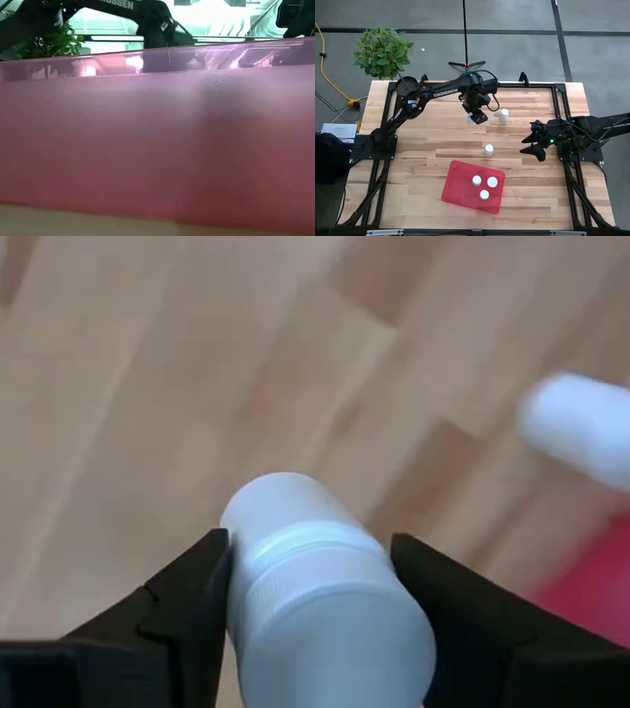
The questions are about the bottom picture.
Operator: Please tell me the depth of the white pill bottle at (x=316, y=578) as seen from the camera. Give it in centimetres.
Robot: around 7.3 centimeters
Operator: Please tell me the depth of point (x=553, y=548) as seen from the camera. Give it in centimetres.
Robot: around 27.4 centimeters
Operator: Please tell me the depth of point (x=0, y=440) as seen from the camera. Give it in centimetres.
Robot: around 16.7 centimeters
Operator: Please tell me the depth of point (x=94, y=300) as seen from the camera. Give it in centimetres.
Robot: around 15.8 centimeters
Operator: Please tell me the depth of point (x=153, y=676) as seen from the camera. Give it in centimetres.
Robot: around 5.3 centimeters
